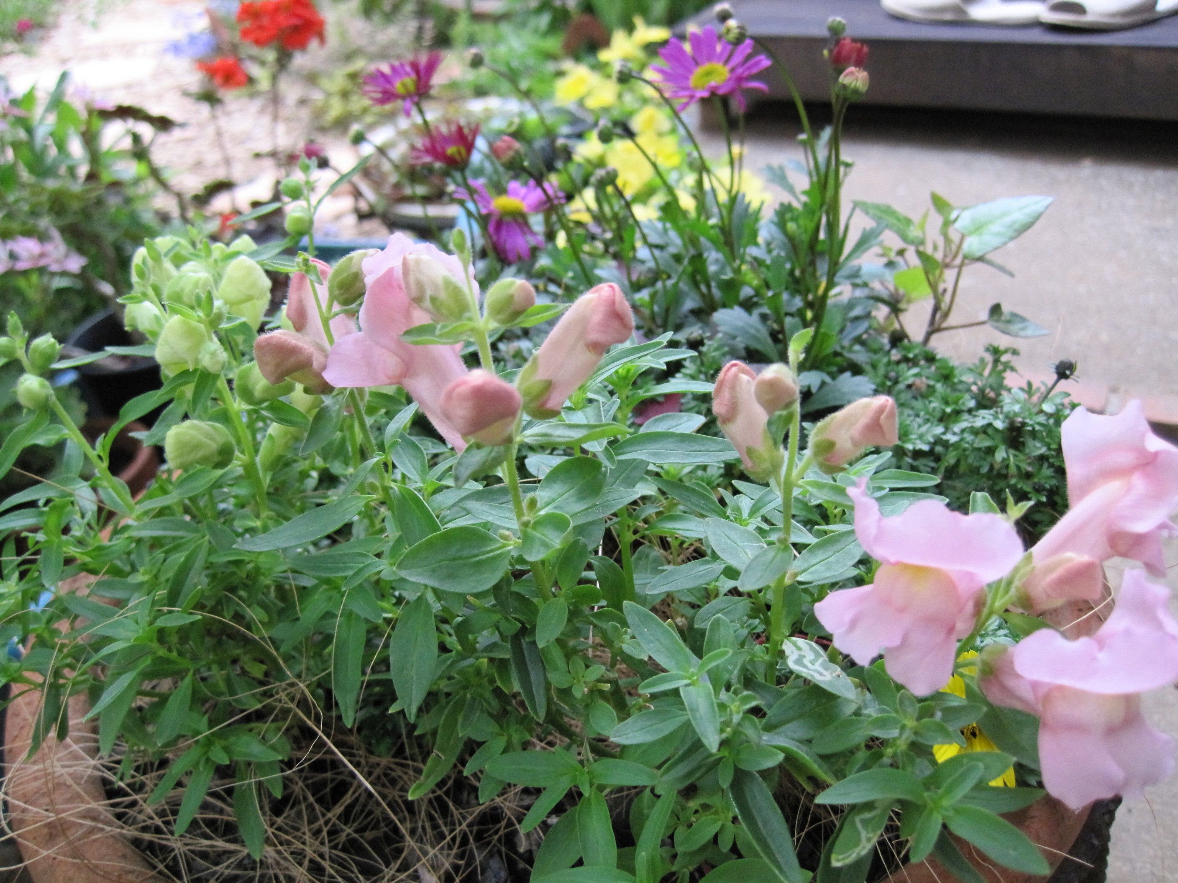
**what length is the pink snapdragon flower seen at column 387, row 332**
3.9 centimeters

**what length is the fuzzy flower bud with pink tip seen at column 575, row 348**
2.6 centimeters

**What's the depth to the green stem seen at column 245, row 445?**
27.2 centimeters

